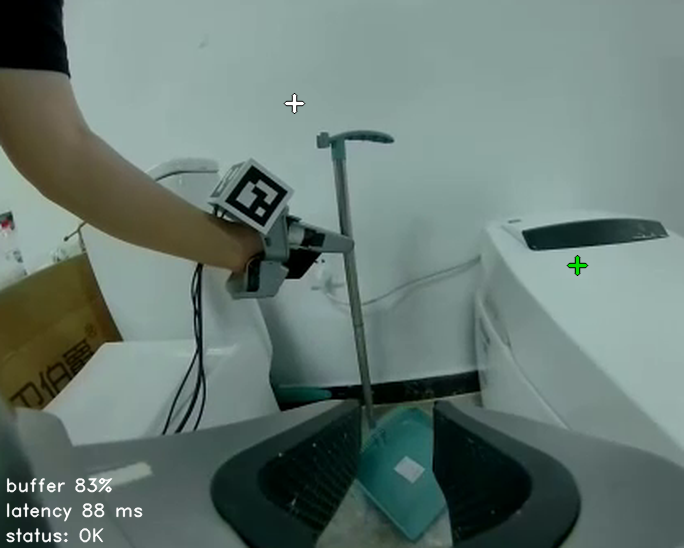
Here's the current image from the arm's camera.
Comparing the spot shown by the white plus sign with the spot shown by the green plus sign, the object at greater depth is the spot shown by the white plus sign.
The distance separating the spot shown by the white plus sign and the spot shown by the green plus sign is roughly 566 mm.
